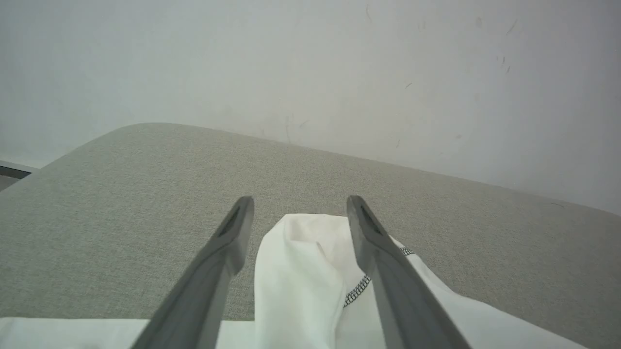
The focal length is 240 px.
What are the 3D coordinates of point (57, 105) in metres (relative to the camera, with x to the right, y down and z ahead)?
(-0.660, -0.168, 0.592)

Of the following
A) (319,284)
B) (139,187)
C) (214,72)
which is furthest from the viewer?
(214,72)

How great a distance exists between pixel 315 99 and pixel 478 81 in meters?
0.338

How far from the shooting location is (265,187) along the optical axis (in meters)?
0.285

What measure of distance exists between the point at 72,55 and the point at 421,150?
0.849 metres

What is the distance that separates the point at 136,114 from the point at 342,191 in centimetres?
57.8

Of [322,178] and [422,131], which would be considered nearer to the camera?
[322,178]

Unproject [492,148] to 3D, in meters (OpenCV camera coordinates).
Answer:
(0.436, -0.048, 0.550)

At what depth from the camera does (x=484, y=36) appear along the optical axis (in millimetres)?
428

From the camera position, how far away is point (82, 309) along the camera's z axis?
15.2 centimetres

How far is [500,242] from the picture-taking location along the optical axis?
26.1 centimetres

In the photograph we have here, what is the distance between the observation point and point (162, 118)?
58.5 centimetres

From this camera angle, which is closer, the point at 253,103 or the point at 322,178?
the point at 322,178

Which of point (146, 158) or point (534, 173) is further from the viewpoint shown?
point (534, 173)

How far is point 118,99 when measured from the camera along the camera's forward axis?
1.866ft

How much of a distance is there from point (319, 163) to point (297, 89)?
0.753 feet

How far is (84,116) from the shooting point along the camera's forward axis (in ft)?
1.981

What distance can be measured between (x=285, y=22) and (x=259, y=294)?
1.535 feet

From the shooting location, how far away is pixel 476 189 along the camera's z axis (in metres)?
0.371

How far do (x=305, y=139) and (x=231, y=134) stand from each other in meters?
0.206

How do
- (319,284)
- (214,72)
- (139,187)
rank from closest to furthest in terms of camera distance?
(319,284) < (139,187) < (214,72)

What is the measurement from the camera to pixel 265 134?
22.98 inches

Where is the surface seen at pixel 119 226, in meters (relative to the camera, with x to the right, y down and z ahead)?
(-0.171, 0.053, 0.211)
